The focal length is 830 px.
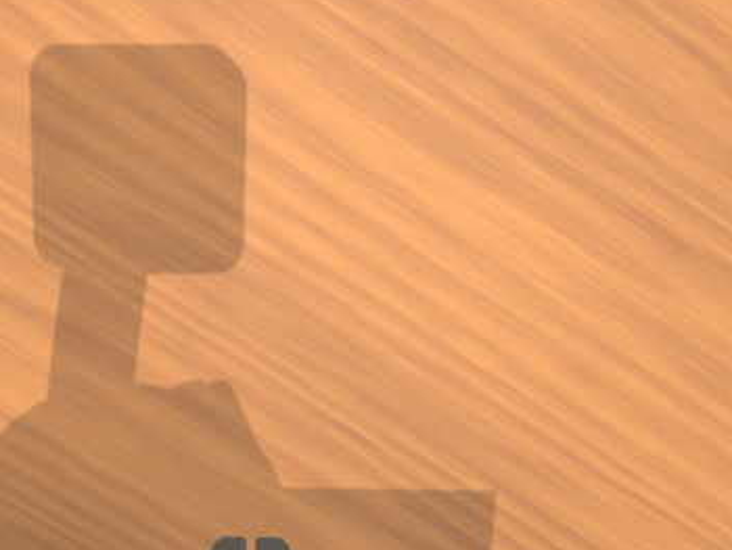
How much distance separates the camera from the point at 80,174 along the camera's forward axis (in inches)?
7.09

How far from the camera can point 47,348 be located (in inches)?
7.44

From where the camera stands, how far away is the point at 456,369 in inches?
7.95

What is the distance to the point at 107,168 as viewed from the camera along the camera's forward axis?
18.0 centimetres

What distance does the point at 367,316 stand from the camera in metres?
0.20

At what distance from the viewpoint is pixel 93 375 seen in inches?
7.56

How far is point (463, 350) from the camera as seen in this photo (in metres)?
0.20
